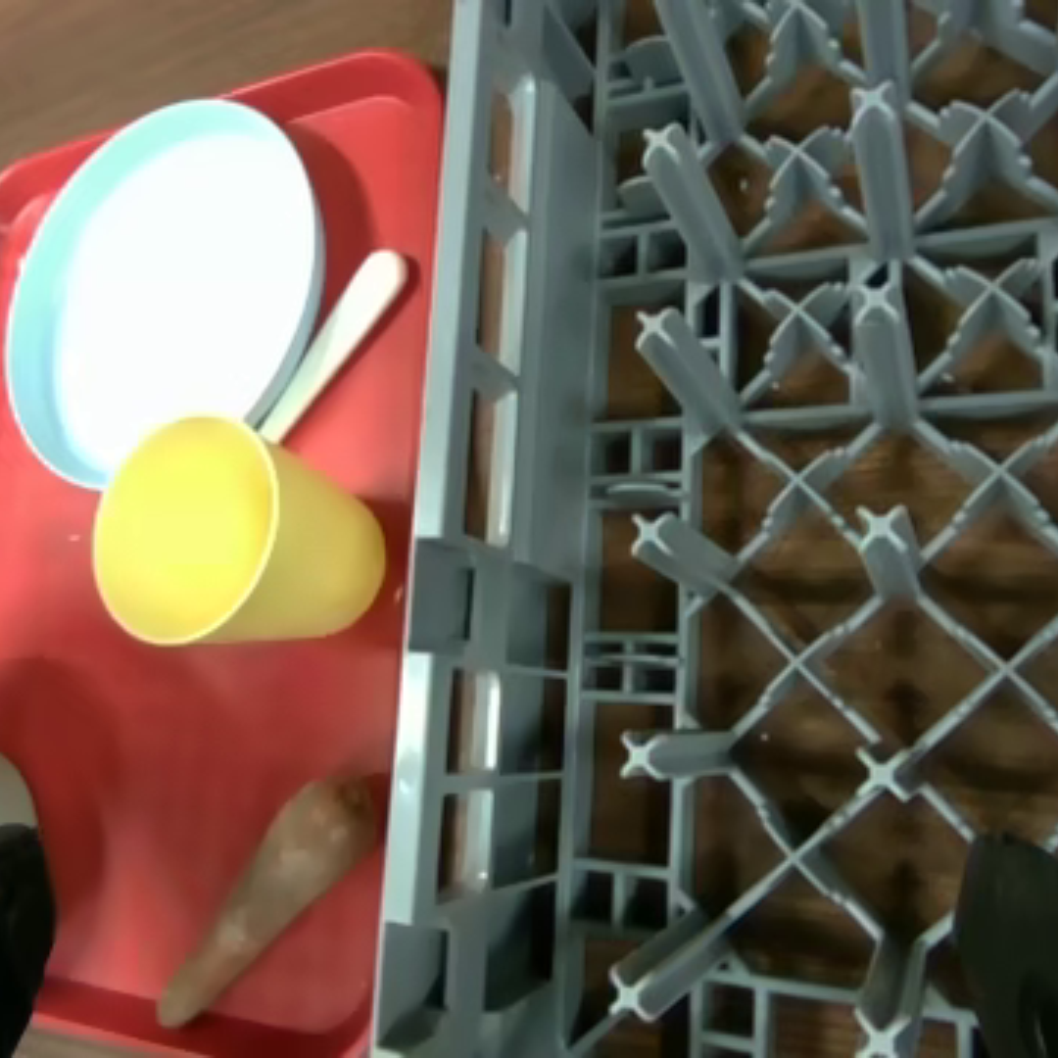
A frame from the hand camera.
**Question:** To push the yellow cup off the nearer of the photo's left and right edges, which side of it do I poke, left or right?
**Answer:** Right

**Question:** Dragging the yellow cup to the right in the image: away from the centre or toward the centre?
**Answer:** Toward the centre

